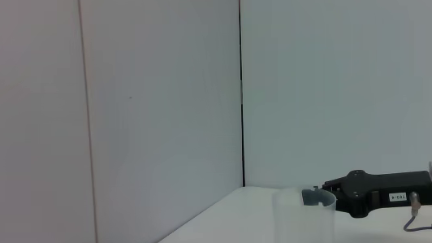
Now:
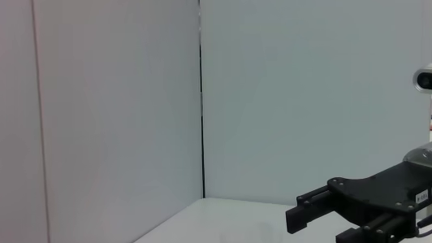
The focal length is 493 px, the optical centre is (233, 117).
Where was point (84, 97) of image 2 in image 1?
[129, 84]
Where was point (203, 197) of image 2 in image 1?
[243, 186]
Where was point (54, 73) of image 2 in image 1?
[99, 60]
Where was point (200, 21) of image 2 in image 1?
[239, 7]
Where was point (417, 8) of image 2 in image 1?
out of view
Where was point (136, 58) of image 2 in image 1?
[178, 45]
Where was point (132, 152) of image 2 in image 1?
[174, 139]
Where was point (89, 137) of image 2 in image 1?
[133, 124]
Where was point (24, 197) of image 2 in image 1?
[73, 183]
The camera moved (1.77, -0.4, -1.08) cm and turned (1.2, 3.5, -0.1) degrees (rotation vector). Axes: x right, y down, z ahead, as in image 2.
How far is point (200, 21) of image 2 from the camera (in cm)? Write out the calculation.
Same point in image 1: (239, 7)
Lens distortion: small
Without the rotation = (239, 7) rotated by (-1.2, -3.5, 0.1) degrees = (209, 18)
Parallax in x = 209 - 200 = 9 px, too small to triangulate
Estimated depth ≈ 91.5 cm
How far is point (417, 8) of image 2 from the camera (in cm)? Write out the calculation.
Same point in image 1: out of view, so can't triangulate
Estimated depth ≈ 78.6 cm
